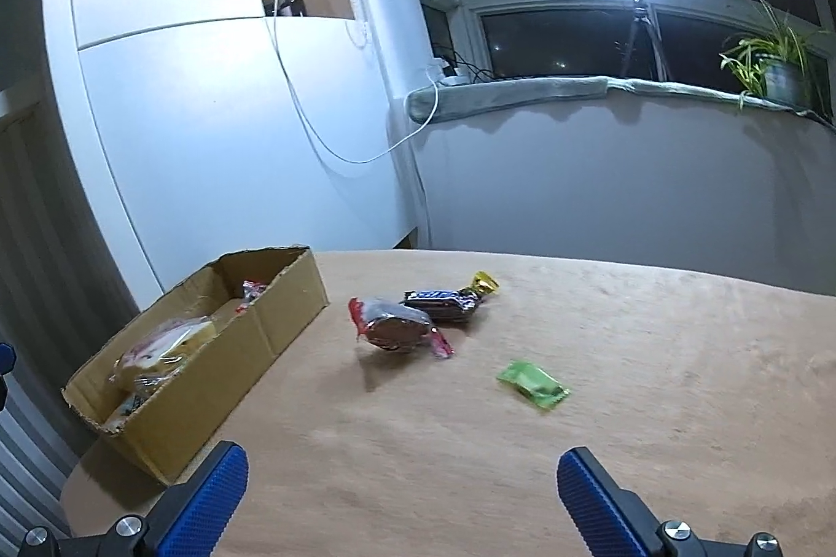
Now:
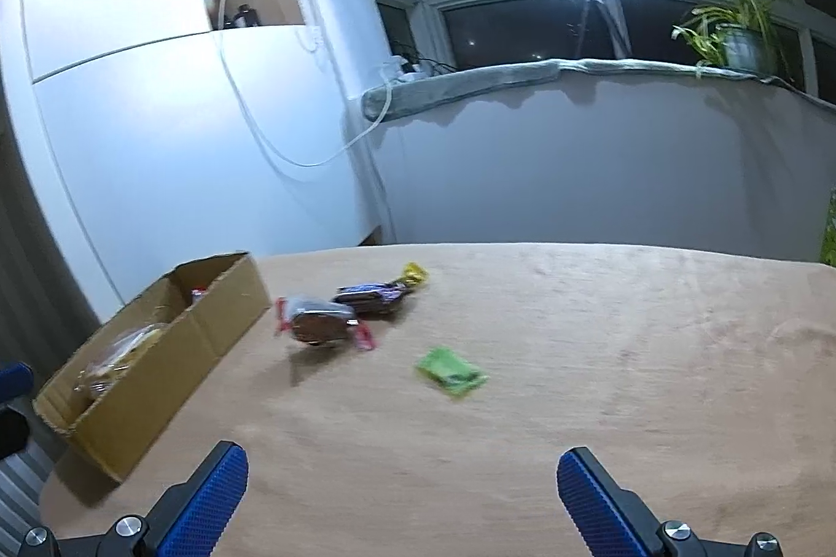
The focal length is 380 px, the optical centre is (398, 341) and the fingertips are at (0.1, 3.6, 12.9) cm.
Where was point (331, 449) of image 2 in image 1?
[423, 460]
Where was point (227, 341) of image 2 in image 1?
[285, 338]
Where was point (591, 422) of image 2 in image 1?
[664, 438]
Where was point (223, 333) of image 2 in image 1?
[282, 331]
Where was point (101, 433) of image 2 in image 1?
[149, 431]
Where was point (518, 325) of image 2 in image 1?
[592, 343]
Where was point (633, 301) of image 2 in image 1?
[692, 325]
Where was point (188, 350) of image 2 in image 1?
[247, 346]
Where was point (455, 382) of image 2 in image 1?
[541, 395]
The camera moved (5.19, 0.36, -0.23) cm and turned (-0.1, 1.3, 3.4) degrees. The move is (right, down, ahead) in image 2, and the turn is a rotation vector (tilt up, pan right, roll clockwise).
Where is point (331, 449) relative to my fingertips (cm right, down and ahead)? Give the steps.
Match in image 1: (423, 460)
Lens distortion: small
With the camera's turn undone = (423, 460) rotated by (0.1, -1.3, -3.4) degrees = (421, 458)
Shift in x = 421 - 331 = 90 px
Pixels from centre = 421 - 398 = 23 px
Depth = (focal length * move right - pixels from centre * move ahead) / shift = (380 * 5.19 - 23 * (-0.23)) / 90 = (1972.2 - (-5.29)) / 90 = 1977.49 / 90 = 22.0 cm
Right of the camera ≈ -4.0 cm
Down from the camera ≈ 6.5 cm
Offset = (right, down, depth) - fingertips = (-4.0, 6.5, 22.0) - (0.1, 3.6, 12.9) = (-4.1, 2.9, 9.1) cm
Between the fingers? no
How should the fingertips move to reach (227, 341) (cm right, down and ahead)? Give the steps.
Match in image 1: (285, 338)
Lens distortion: too large to triangulate
Estimated depth ≈ 33.5 cm
Right of the camera ≈ -16.2 cm
Down from the camera ≈ -0.1 cm
Offset = (right, down, depth) - fingertips = (-16.2, -0.1, 33.5) - (0.1, 3.6, 12.9) = (-16.3, -3.7, 20.6) cm
Between the fingers? no
